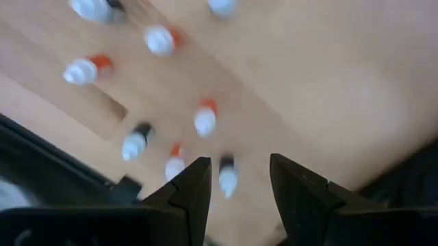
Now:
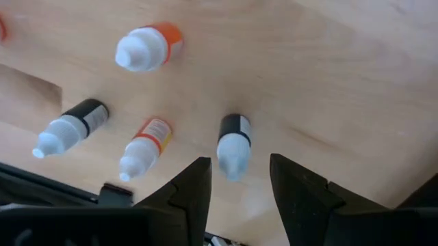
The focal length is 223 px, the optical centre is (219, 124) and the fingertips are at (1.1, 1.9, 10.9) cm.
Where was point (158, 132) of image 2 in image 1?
[184, 156]
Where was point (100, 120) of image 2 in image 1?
[150, 139]
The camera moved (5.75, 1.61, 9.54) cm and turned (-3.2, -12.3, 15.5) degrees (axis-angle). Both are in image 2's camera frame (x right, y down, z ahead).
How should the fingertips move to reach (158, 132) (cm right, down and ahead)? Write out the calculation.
Match in image 1: (184, 156)
Lens distortion: small
With the camera's turn undone = (184, 156) rotated by (3.2, 12.3, -15.5) degrees = (240, 145)
Parallax in x = 240 - 158 = 82 px
Pixels from centre = 240 - 219 = 21 px
Depth = (focal length * move right - pixels from centre * move ahead) / parallax = (223 * 5.75 - 21 * 9.54) / 82 = (1282.25 - 200.34) / 82 = 1081.91 / 82 = 13.2 cm
Right of the camera = (x - centre x) * depth / focal length = (158 - 219) * 13.2 / 223 = -3.6 cm
Down from the camera = (y - centre y) * depth / focal length = (132 - 124) * 13.2 / 223 = 0.5 cm
From the fingertips = (right, down, depth) - fingertips = (-3.6, 0.5, 13.2) - (1.1, 1.9, 10.9) = (-4.7, -1.4, 2.3) cm
Would closing now pinch that exact spot? no
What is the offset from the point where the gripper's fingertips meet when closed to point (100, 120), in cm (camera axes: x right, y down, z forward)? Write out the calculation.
Match in image 1: (150, 139)
Lens distortion: small
With the camera's turn undone = (150, 139) rotated by (3.2, 12.3, -15.5) degrees = (204, 137)
Parallax in x = 204 - 100 = 104 px
Pixels from centre = 204 - 219 = -15 px
Depth = (focal length * move right - pixels from centre * move ahead) / parallax = (223 * 5.75 - (-15) * 9.54) / 104 = (1282.25 - (-143.1)) / 104 = 1425.35 / 104 = 13.7 cm
Right of the camera = (x - centre x) * depth / focal length = (100 - 219) * 13.7 / 223 = -7.3 cm
Down from the camera = (y - centre y) * depth / focal length = (120 - 124) * 13.7 / 223 = -0.2 cm
From the fingertips = (right, down, depth) - fingertips = (-7.3, -0.2, 13.7) - (1.1, 1.9, 10.9) = (-8.4, -2.1, 2.8) cm
Would closing now pinch that exact spot? no
